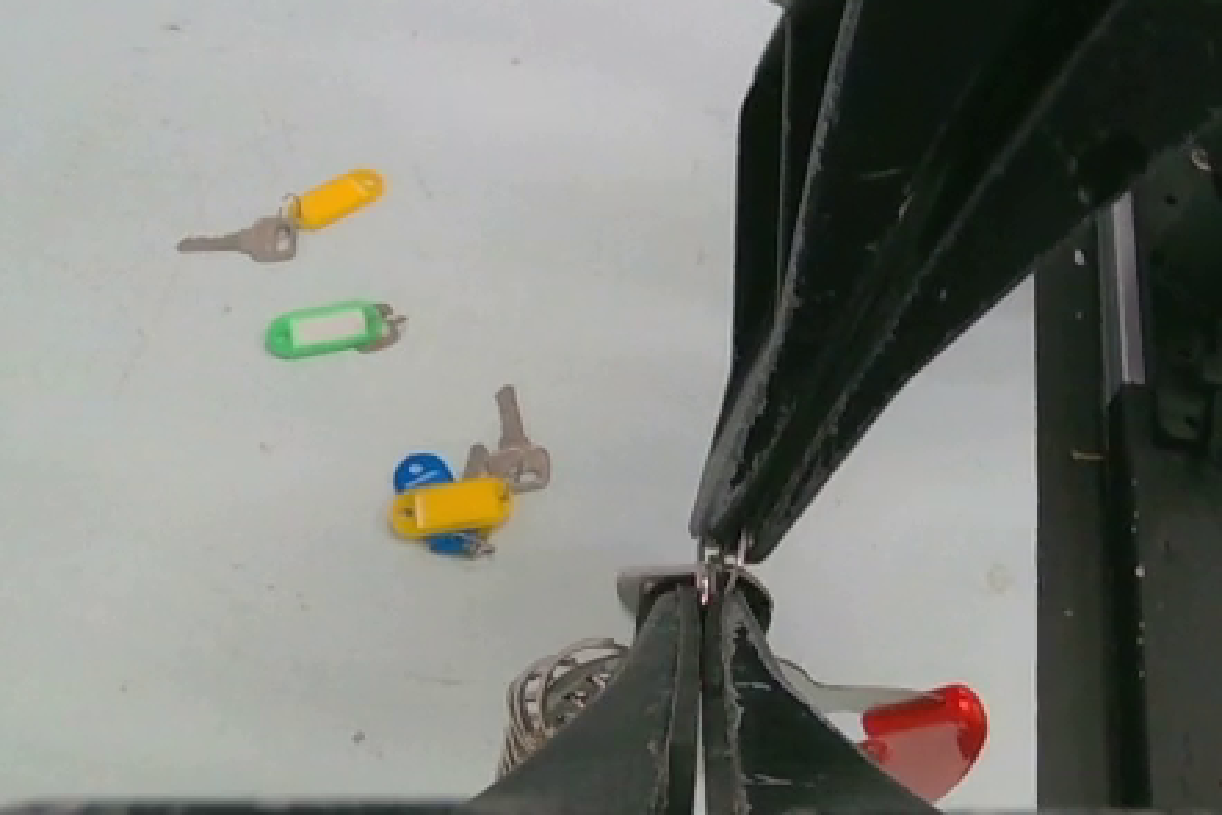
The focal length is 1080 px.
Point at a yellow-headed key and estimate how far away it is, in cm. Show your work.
Location: (471, 504)
Edge pixels: (389, 515), (510, 500)
Apparent size = √((510 − 389)² + (515 − 500)²) = 122 px
Physical size ≈ 4.8 cm
Depth = focal length × physical size ÷ apparent size = 1080 × 4.8 ÷ 122 = 42.5 cm
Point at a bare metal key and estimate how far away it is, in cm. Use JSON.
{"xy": [269, 241], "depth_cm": 49.9}
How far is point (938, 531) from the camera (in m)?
0.456
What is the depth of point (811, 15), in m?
0.154
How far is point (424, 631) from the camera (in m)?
0.410
